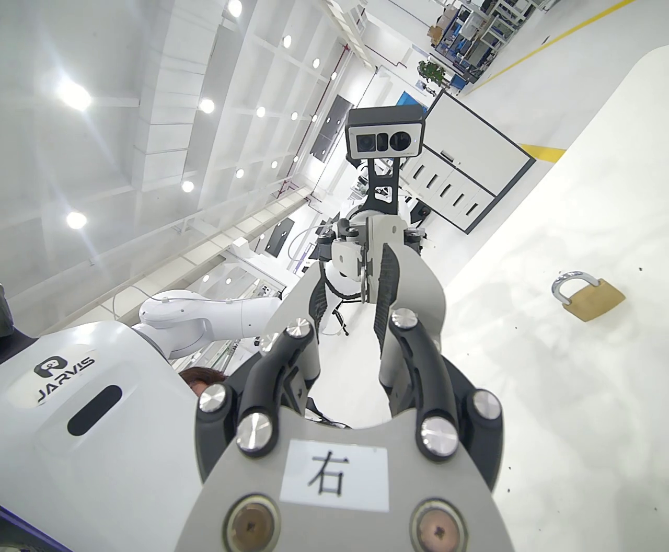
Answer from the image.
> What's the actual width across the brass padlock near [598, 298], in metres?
0.042m
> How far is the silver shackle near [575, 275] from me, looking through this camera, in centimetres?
22.9cm
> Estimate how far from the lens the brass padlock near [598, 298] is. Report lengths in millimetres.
229mm
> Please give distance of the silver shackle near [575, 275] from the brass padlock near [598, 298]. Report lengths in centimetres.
3.5cm
